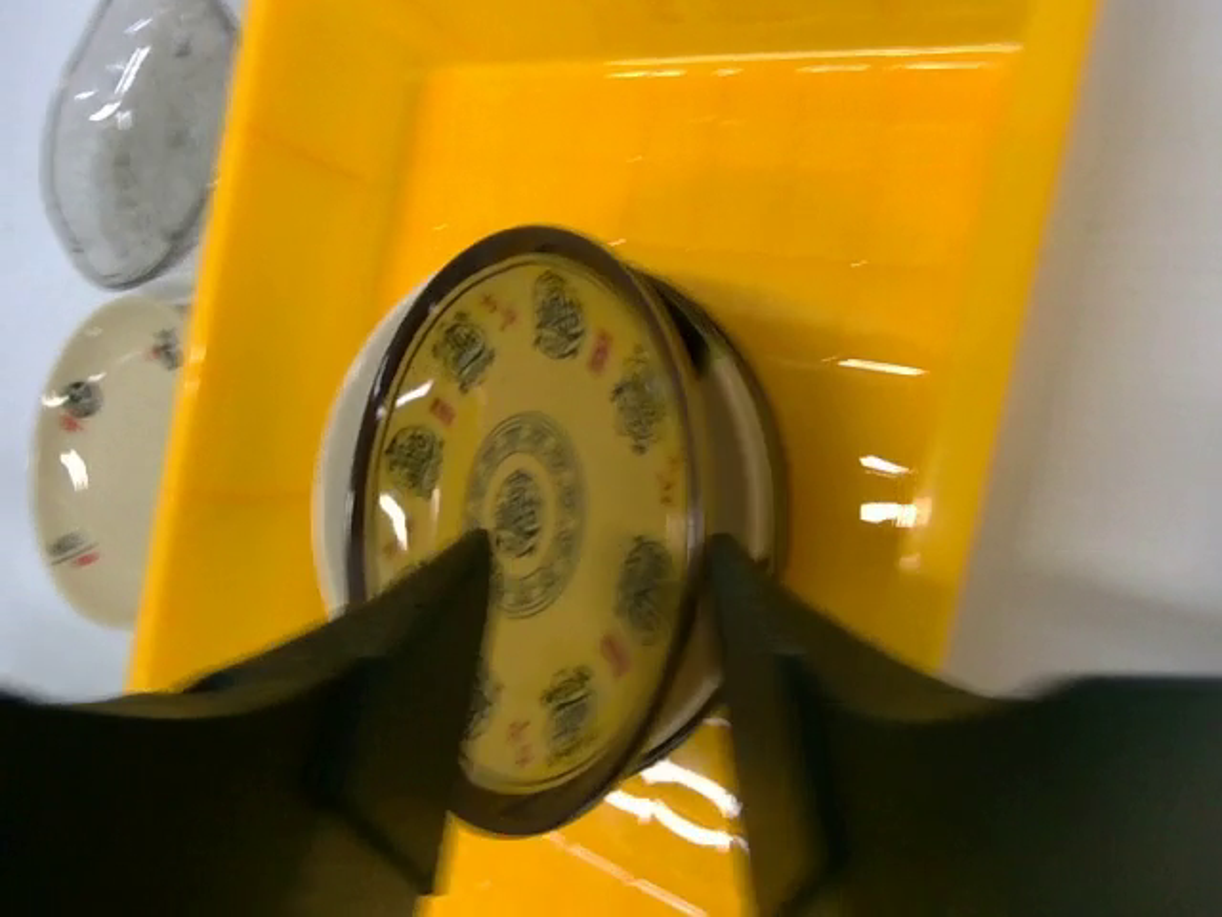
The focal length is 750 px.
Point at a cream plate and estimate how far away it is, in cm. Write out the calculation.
Pixel: (107, 396)
Edges: (71, 605), (124, 298)
Size in pixels = sqrt((124 - 71)**2 + (605 - 298)**2) = 312 px
Actual size ~ 15.1 cm
Distance from the camera = focal length * actual size / size in pixels = 750 * 15.1 / 312 = 36.3 cm
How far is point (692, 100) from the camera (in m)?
0.233
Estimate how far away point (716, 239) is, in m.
0.226
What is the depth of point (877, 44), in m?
0.205
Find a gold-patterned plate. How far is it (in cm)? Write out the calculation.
Pixel: (531, 419)
Edges: (495, 830), (555, 229)
Size in pixels = sqrt((555 - 495)**2 + (830 - 229)**2) = 604 px
Actual size ~ 15.4 cm
Distance from the camera = focal length * actual size / size in pixels = 750 * 15.4 / 604 = 19.1 cm
